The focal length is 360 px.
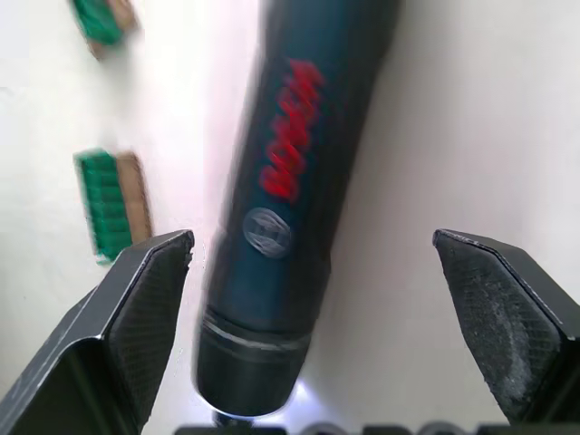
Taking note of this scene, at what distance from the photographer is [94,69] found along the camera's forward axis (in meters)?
0.177

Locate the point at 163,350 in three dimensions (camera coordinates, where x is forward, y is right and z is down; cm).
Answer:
(8.1, -2.9, 3.1)

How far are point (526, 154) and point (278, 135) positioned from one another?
0.244ft

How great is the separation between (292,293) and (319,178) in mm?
35

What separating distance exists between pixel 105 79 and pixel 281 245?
139 millimetres

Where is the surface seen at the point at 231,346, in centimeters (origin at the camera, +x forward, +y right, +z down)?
(10.7, -1.8, 4.0)

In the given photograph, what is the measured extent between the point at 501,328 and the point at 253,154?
0.240ft

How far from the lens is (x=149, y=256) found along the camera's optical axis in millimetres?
76

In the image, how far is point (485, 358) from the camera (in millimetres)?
78

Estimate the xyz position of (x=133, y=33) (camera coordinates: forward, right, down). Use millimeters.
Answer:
(165, -74, -85)

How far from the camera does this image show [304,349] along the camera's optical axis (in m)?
0.113

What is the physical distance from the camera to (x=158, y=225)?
0.575 feet

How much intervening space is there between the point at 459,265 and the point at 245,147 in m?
0.066

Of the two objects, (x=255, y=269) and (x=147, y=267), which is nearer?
(x=147, y=267)

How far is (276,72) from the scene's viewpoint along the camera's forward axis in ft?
0.320

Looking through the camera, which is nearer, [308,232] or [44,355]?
[44,355]

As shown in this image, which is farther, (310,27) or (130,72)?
(130,72)

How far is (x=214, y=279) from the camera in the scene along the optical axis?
0.355ft

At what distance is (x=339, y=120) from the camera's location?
98mm

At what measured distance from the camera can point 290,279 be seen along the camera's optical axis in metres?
0.104

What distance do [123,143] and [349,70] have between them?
12.7 centimetres

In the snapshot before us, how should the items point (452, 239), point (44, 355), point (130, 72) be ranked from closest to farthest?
point (44, 355) < point (452, 239) < point (130, 72)

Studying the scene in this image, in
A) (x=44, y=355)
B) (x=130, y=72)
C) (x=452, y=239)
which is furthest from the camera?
(x=130, y=72)
